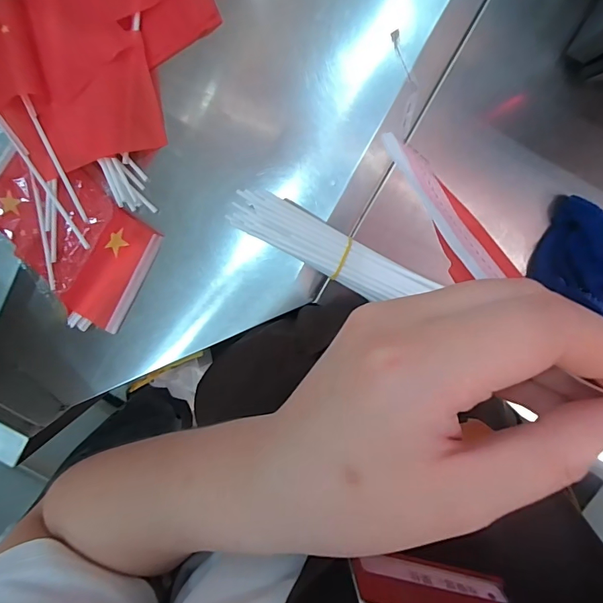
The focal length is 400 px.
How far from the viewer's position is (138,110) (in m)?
0.45

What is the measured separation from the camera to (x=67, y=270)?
501 mm

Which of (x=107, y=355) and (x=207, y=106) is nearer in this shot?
(x=207, y=106)

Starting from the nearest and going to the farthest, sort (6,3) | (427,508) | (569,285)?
(427,508)
(569,285)
(6,3)

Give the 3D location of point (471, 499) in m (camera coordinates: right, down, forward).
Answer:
(0.044, 0.051, 0.107)

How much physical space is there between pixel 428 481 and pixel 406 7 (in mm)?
434

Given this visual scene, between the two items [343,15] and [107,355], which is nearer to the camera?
[343,15]

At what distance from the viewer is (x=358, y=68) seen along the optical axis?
1.284 feet

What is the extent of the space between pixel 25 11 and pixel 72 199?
0.698 ft

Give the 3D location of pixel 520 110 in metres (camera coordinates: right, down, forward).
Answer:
(0.216, -0.189, 0.388)

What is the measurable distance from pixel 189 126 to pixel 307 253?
0.683 ft

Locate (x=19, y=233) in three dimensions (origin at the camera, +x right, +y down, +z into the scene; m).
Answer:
(-0.377, -0.092, 0.522)

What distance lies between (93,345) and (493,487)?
0.50 meters

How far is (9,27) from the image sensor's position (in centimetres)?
42.8

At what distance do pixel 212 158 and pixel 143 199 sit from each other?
96mm

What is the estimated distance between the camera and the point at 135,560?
0.19 metres

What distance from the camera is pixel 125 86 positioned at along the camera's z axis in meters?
0.45

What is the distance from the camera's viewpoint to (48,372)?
518mm

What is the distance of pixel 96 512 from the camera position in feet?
0.68

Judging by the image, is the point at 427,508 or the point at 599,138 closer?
the point at 427,508

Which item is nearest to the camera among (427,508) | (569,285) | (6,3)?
(427,508)

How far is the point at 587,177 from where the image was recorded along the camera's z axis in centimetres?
39.8

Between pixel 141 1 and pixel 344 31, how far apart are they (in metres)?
0.25
